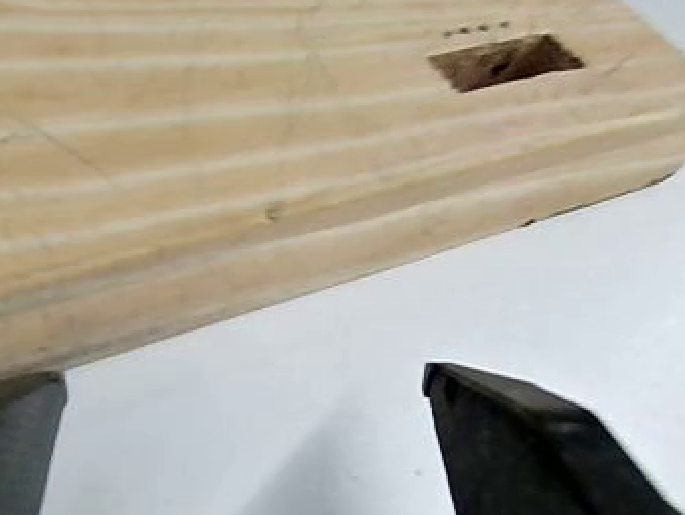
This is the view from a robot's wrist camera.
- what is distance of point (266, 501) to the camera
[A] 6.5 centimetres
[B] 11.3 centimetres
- B
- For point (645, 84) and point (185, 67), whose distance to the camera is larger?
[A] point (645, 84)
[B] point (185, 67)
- A
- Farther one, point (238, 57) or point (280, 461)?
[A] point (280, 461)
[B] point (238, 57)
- B
